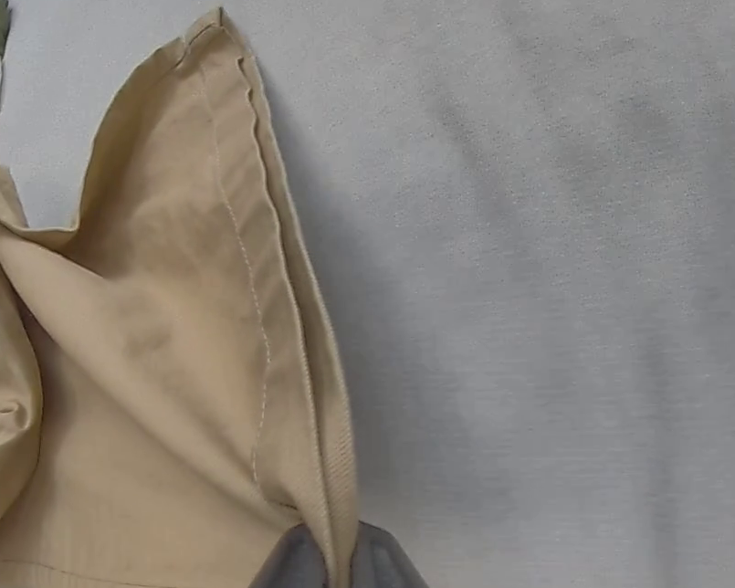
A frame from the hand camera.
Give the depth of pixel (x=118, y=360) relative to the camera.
About 0.143 meters
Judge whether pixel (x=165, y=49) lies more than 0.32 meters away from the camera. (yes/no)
No
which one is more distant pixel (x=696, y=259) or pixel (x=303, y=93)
Pixel (x=303, y=93)
